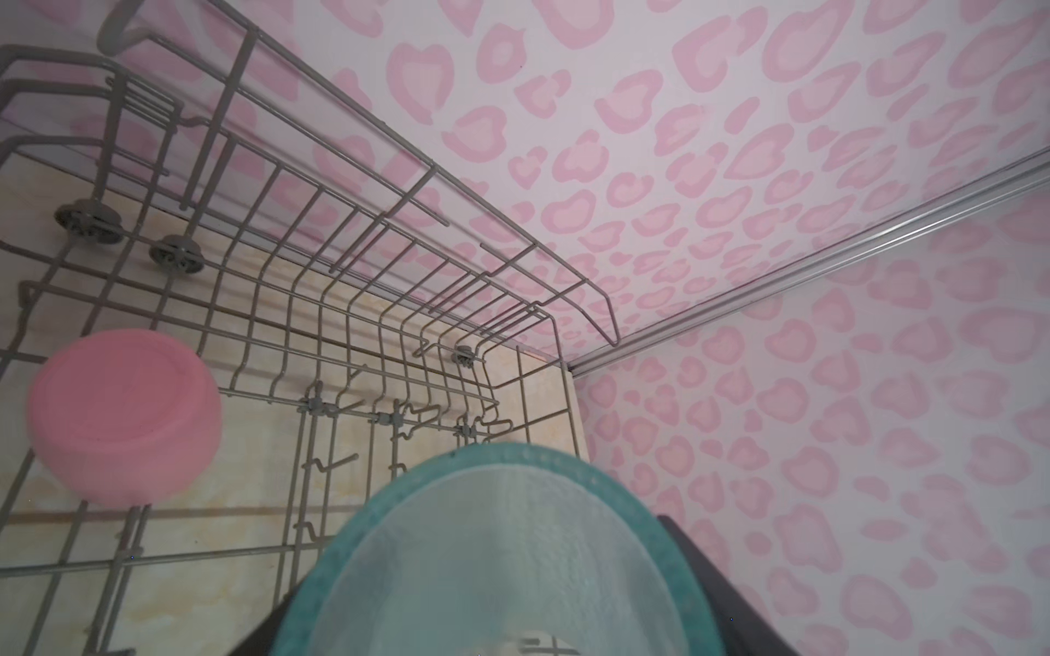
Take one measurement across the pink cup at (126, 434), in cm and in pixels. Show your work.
True size ~ 8.5 cm
Opposite edges: (116, 329), (133, 506)
Size in pixels = sqrt((133 - 116)**2 + (506 - 329)**2) = 178 px
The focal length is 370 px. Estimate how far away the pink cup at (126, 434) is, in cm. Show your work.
Distance = focal length * true size / size in pixels = 370 * 8.5 / 178 = 17.7 cm
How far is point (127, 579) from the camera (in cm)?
24.0
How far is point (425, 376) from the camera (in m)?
0.50
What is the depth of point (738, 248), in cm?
59.4
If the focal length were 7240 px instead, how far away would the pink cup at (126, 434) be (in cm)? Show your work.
Distance = focal length * true size / size in pixels = 7240 * 8.5 / 178 = 345.7 cm
